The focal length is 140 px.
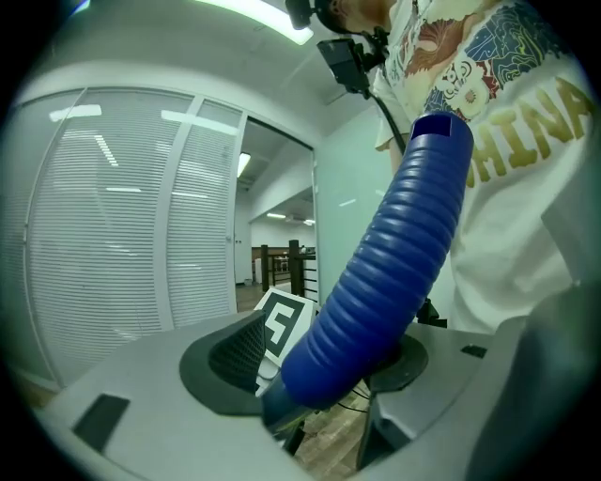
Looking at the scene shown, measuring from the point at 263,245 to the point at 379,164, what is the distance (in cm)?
348.6

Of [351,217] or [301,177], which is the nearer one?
[351,217]

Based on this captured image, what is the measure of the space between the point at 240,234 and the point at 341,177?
442.4cm

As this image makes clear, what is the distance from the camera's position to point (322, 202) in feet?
5.172

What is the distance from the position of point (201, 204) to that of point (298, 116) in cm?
166.9

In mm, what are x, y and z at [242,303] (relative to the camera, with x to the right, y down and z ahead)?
(-1412, 1425, 2837)

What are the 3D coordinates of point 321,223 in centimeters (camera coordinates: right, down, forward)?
(17.5, -19.3, 159.2)

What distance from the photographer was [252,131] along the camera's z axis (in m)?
2.588

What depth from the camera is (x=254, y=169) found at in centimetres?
396.2

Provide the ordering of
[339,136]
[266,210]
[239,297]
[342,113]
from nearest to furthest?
[339,136] → [342,113] → [239,297] → [266,210]

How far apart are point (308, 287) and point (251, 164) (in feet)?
12.210

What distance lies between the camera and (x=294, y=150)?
289.2cm

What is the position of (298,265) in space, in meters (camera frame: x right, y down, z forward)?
(-0.154, 0.486, 2.666)

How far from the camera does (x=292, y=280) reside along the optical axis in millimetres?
2776

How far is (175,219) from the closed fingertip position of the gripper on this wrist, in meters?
1.081

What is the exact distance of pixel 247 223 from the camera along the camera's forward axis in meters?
5.012

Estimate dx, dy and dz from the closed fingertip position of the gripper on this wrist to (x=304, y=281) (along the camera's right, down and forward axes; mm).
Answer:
(-37, 752, 2572)

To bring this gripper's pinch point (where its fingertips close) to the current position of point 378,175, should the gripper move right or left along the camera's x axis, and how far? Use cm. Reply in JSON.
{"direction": "right", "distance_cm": 61.2}

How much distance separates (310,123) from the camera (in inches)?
65.56

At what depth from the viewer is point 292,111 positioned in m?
1.459

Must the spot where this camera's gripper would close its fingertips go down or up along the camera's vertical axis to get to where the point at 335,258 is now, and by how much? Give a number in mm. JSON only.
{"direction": "down", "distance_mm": 142}

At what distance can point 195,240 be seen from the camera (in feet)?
2.672

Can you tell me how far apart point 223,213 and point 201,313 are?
2.392ft

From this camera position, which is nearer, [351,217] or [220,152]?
[220,152]

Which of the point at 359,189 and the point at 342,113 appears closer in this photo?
the point at 359,189

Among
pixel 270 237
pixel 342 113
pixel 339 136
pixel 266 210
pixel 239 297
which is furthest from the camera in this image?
pixel 270 237

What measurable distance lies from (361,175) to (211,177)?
4.133 ft
